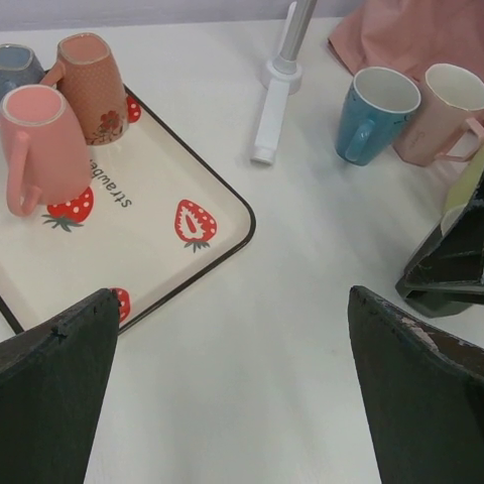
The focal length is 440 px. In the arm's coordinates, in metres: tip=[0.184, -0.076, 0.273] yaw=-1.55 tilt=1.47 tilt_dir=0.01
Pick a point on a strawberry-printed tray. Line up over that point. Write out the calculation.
Strawberry-printed tray: pixel (157, 222)
Where the gripper would land: (192, 436)
Error right in the image ≈ -0.050 m
Error up in the image ≈ 0.215 m
Image right, in the arm's axes = (cos(yaw), sin(yaw)) = (cos(-1.55), sin(-1.55)) = (0.021, -1.000)
Image up, in the arm's axes = (-sin(yaw), cos(yaw)) = (1.000, 0.021)
Move = error right × image right + error up × image up = -0.050 × (0.021, -1.000) + 0.215 × (1.000, 0.021) = (0.214, 0.055) m
Goal = tip + move = (0.184, -0.076) + (0.214, 0.055) = (0.398, -0.021) m
Length of the move = √(0.214² + 0.055²) = 0.221 m
Lined up before moving (within 0.02 m)? 0.221 ≥ 0.02, so no
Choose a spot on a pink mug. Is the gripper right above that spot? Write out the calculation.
Pink mug: pixel (44, 150)
Where the gripper would land: (192, 436)
Error right in the image ≈ -0.155 m
Error up in the image ≈ 0.231 m
Image right, in the arm's axes = (cos(yaw), sin(yaw)) = (cos(-1.55), sin(-1.55)) = (0.021, -1.000)
Image up, in the arm's axes = (-sin(yaw), cos(yaw)) = (1.000, 0.021)
Move = error right × image right + error up × image up = -0.155 × (0.021, -1.000) + 0.231 × (1.000, 0.021) = (0.228, 0.160) m
Goal = tip + move = (0.184, -0.076) + (0.228, 0.160) = (0.412, 0.084) m
Length of the move = √(0.228² + 0.160²) = 0.279 m
Lined up (within 0.02 m)? 0.279 ≥ 0.02, so no
